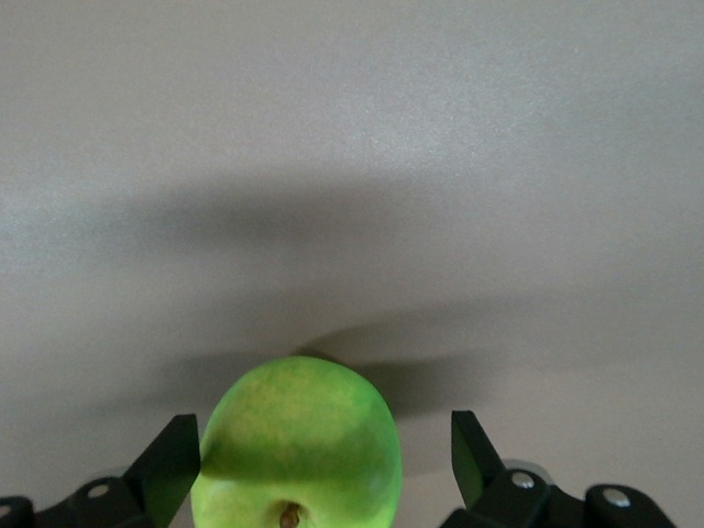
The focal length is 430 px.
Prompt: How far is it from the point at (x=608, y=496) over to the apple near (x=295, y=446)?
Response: 9.2 cm.

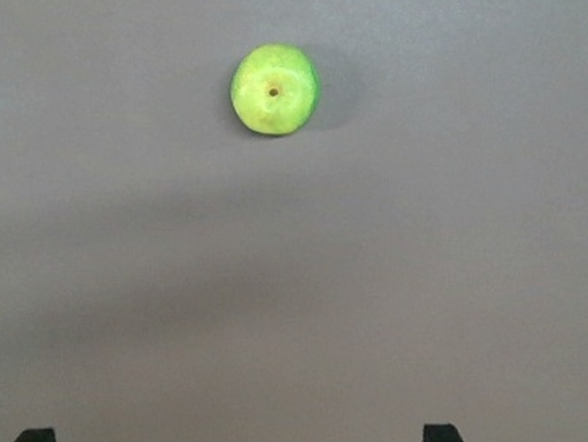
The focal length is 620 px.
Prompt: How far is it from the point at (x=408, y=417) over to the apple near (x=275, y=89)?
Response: 37.4 cm.

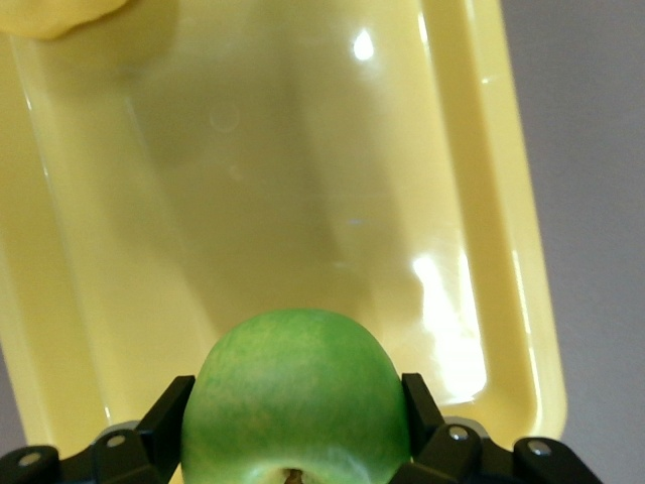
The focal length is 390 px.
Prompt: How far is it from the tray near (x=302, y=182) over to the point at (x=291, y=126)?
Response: 2.8 cm.

